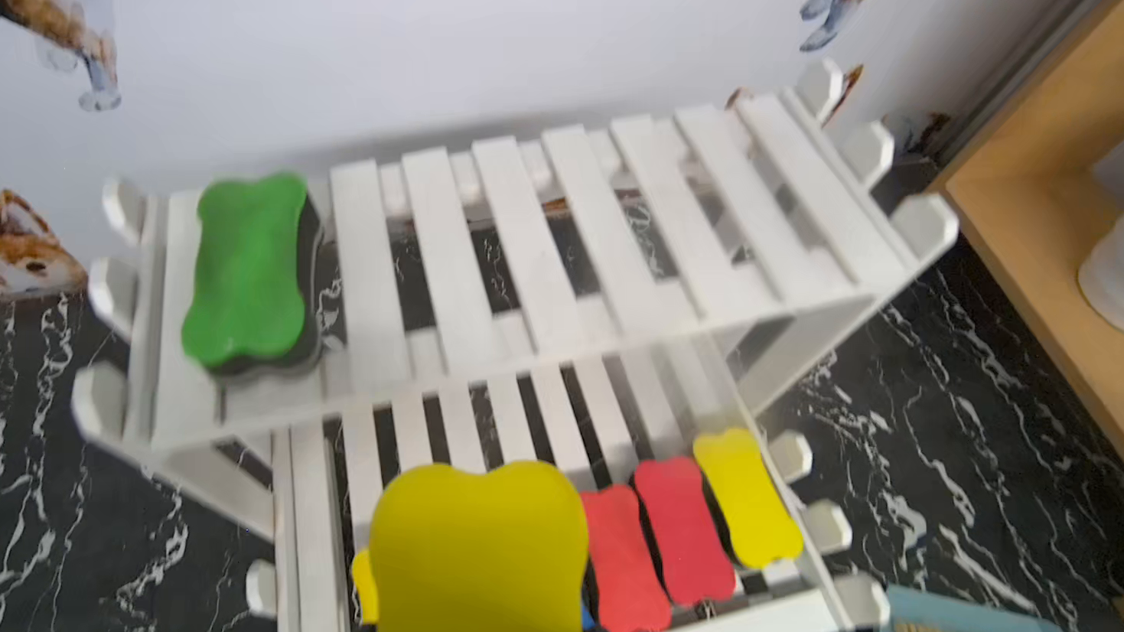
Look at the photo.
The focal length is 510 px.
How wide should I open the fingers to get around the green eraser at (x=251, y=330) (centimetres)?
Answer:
Approximately 3.6 cm
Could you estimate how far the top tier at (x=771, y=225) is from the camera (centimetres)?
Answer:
Approximately 19.8 cm
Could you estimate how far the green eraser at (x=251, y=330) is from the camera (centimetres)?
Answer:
Approximately 15.4 cm
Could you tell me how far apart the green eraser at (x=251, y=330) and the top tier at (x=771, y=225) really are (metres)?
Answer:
Approximately 0.190 m
